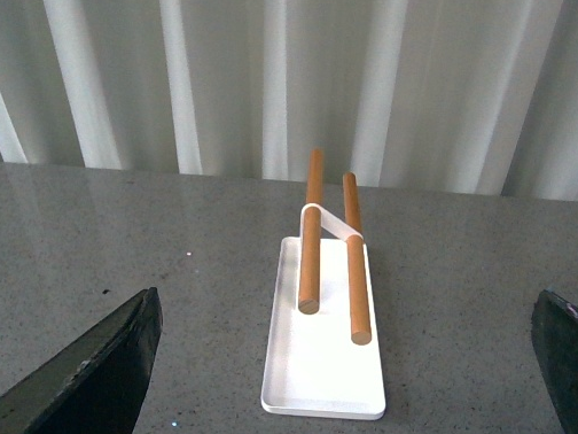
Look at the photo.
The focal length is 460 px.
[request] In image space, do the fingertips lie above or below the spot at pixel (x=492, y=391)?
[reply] above
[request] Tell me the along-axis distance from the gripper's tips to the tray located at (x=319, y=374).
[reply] 0.212 metres
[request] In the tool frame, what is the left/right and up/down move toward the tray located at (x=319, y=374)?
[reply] 0.009 metres to the right, 0.269 metres down
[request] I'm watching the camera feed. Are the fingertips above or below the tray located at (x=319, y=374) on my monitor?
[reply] above
